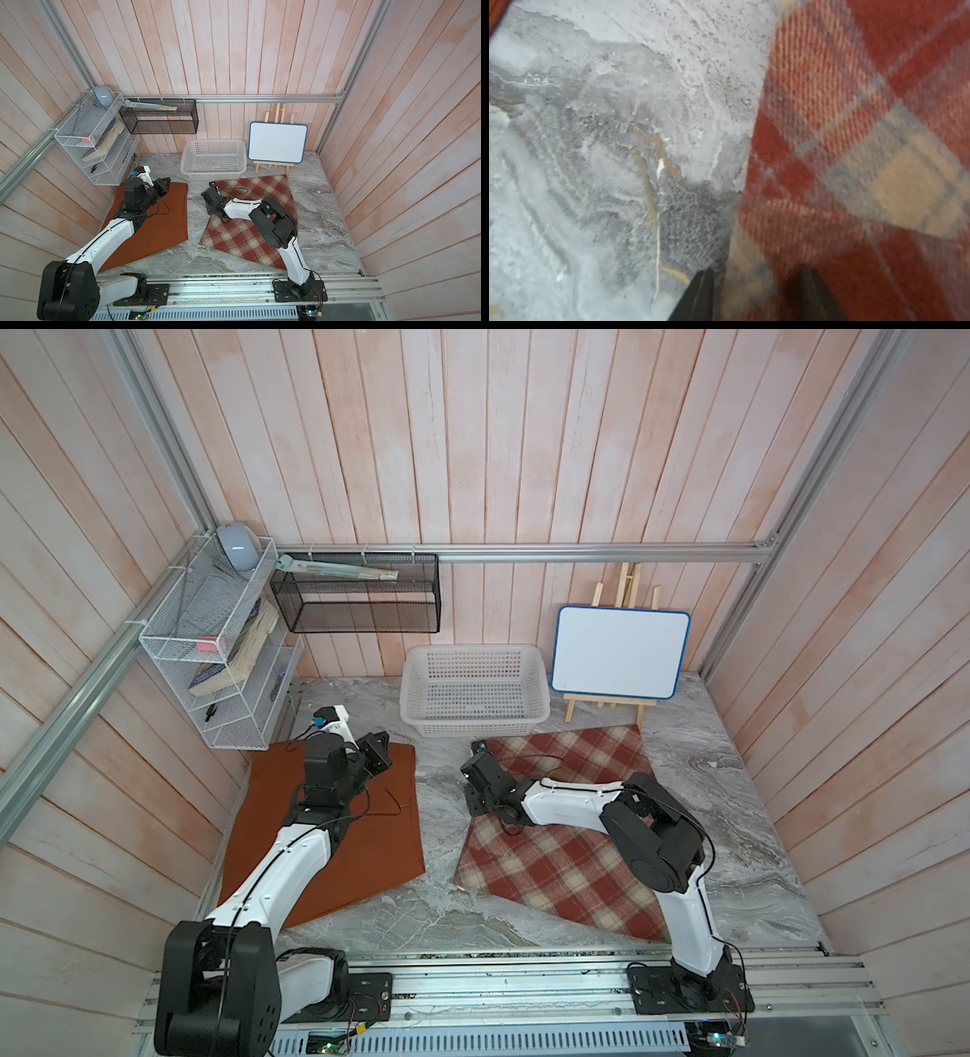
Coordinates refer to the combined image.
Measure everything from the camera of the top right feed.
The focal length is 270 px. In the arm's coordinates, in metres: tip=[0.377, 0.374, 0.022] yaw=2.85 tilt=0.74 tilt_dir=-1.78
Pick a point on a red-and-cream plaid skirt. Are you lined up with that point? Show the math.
Red-and-cream plaid skirt: at (930, 104)
Where the gripper would land if it went straight down: (763, 286)
Gap right in the picture ≈ 0.065 m
Gap up in the picture ≈ 0.062 m
Picture right, in the arm's axes = (cos(yaw), sin(yaw)) = (cos(2.85), sin(2.85)) = (-0.958, 0.287)
Picture up, in the arm's axes = (-sin(yaw), cos(yaw)) = (-0.287, -0.958)
Move = gap right * picture right + gap up * picture up = 0.065 * (-0.958, 0.287) + 0.062 * (-0.287, -0.958) = (-0.080, -0.041) m
Target = tip + move = (0.377, 0.374) + (-0.080, -0.041) = (0.297, 0.333) m
Length of the move = sqrt((-0.080)^2 + (-0.041)^2) = 0.090 m
Lined up (within 0.02 m)? 0.090 >= 0.02, so no
